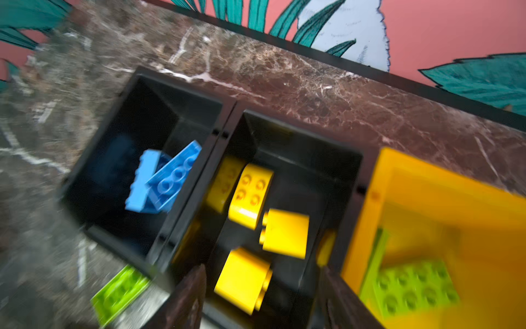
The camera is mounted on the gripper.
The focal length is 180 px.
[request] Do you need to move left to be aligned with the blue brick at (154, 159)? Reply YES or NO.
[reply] YES
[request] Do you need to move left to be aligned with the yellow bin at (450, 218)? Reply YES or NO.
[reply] NO
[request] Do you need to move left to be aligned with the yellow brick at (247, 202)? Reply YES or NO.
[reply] YES
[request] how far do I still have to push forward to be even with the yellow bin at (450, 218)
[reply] 6.3 centimeters
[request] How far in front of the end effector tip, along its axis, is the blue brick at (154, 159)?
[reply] 13.3 centimeters
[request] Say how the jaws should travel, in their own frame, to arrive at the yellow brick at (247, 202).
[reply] left: 1.2 centimeters, down: 2.8 centimeters and forward: 9.7 centimeters
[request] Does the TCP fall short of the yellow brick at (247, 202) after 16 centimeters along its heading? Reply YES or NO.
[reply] NO
